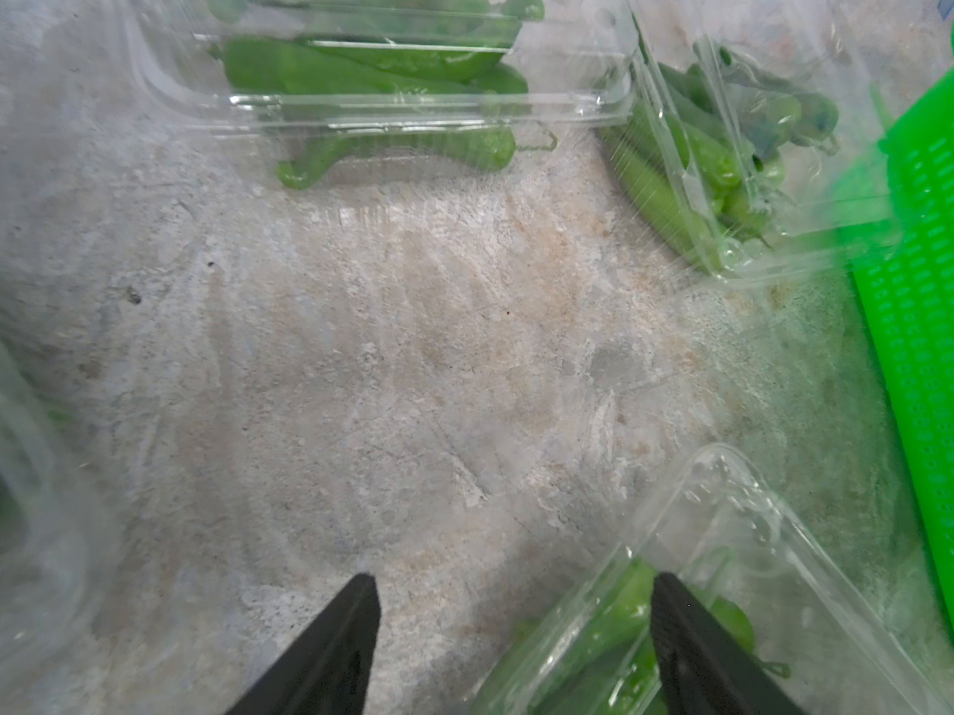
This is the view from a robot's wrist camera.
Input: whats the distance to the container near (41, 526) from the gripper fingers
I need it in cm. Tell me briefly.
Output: Distance from the fingertips to the container near (41, 526): 15 centimeters.
